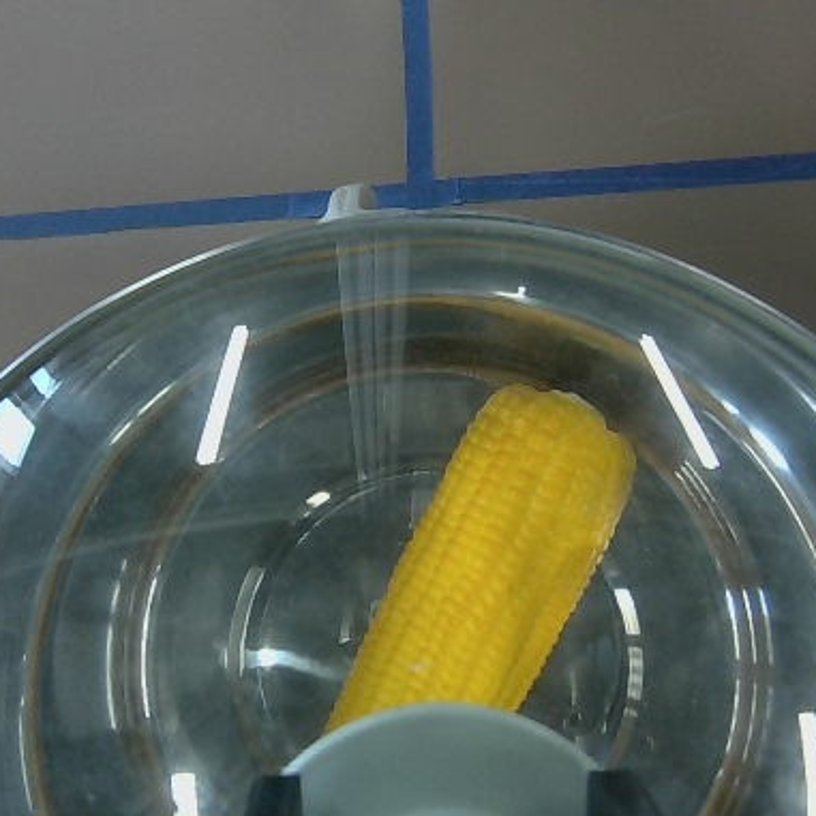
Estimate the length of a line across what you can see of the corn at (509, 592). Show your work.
Physical size ≈ 4.9 cm
Opposite edges: (411, 542), (566, 621)
Size in pixels = √((566 − 411)² + (621 − 542)²) = 174 px
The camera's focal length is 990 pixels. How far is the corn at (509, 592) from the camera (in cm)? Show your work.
Depth = focal length × physical size ÷ size in pixels = 990 × 4.9 ÷ 174 = 27.9 cm
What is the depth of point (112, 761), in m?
0.27
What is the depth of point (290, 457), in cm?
30.4
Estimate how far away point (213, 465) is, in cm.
28.5
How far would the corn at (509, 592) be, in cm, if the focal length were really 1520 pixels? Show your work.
Depth = focal length × physical size ÷ size in pixels = 1520 × 4.9 ÷ 174 = 42.8 cm
